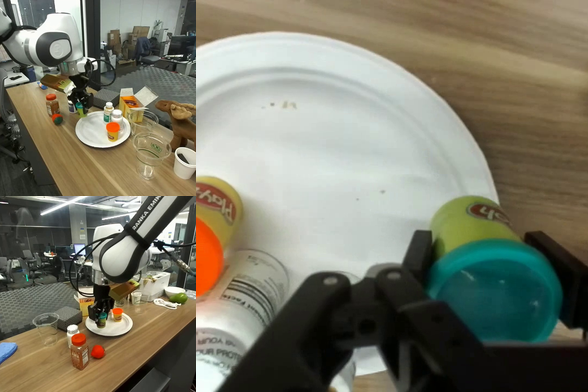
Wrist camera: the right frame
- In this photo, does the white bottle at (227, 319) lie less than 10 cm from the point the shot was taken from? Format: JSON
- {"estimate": false}
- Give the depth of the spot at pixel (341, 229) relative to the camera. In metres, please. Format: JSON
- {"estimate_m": 0.246}
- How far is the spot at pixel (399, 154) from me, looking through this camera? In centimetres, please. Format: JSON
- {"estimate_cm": 22.1}
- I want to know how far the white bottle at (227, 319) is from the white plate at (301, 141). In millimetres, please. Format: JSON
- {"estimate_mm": 99}
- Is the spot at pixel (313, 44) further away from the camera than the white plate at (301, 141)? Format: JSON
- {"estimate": false}
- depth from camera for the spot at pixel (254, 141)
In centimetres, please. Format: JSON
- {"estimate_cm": 22.4}
